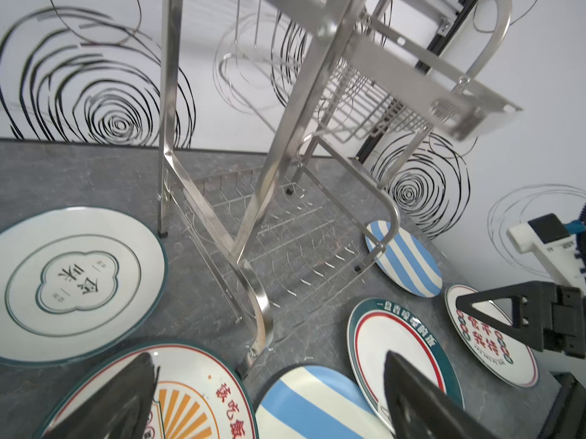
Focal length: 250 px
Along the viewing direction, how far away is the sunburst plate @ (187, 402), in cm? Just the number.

25.6

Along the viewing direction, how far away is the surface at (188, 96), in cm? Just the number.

51.2

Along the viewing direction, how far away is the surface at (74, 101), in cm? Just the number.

41.3

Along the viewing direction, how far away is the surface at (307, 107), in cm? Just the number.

13.8

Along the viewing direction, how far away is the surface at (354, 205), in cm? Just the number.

68.7

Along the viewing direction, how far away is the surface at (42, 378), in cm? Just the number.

21.8

